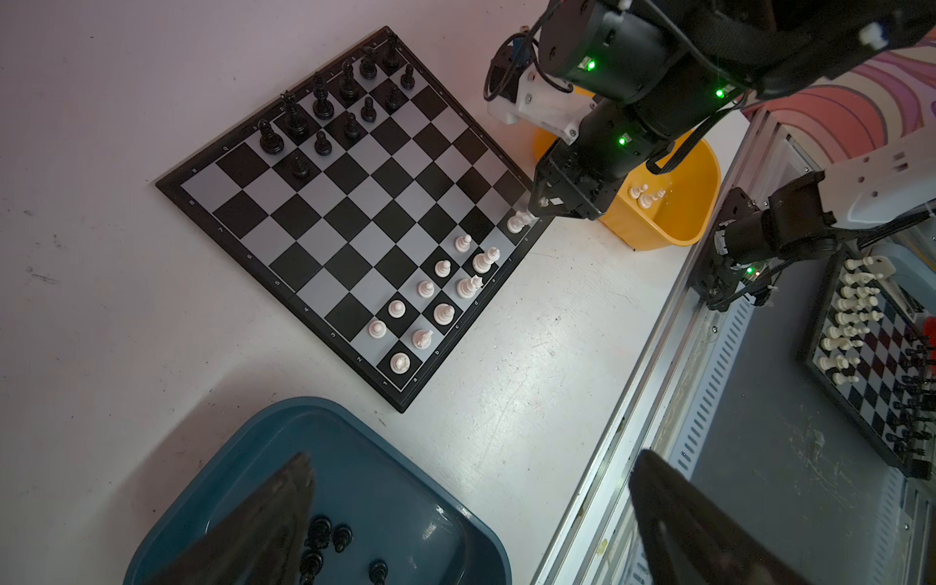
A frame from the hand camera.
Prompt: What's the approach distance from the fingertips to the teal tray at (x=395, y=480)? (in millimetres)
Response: 136 mm along the approach axis.

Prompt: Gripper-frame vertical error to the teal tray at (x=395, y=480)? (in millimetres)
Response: Go 199 mm down.

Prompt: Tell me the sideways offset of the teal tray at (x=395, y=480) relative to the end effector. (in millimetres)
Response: That's 66 mm left.

